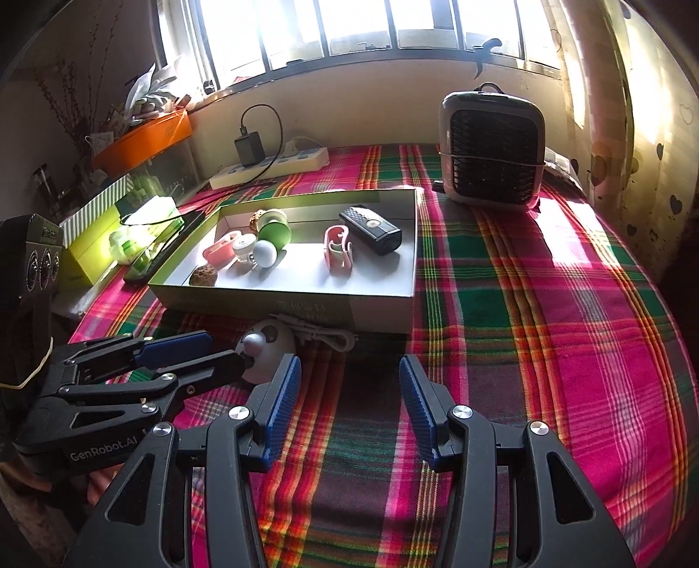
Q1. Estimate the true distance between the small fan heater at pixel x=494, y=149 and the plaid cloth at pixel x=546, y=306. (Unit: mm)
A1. 162 millimetres

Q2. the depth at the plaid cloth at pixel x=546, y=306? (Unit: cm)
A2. 17 centimetres

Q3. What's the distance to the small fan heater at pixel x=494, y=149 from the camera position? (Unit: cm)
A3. 21 centimetres

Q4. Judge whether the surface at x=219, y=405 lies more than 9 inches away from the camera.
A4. Nope

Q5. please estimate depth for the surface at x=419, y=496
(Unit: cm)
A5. 10 centimetres

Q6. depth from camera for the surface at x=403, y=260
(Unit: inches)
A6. 9 inches

